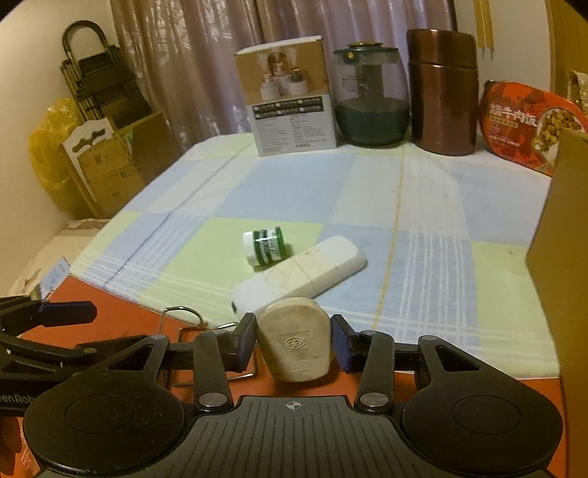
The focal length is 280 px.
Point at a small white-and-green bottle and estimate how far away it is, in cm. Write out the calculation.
Position in the image: (265, 245)
Edges: (245, 250), (284, 243)
Apparent span = sqrt((284 - 245)^2 + (250 - 243)^2) = 40 px
True span: about 3.4 cm
Depth = focal length * true span / apparent span = 280 * 3.4 / 40 = 23.8 cm
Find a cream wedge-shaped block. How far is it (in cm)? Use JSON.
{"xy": [296, 340], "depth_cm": 13.5}
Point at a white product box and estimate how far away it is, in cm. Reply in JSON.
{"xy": [290, 99], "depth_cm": 36.9}
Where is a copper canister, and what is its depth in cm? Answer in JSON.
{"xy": [443, 92], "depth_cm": 29.7}
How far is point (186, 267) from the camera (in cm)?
27.0
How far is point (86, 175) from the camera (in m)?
0.979
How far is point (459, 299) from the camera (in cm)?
18.1
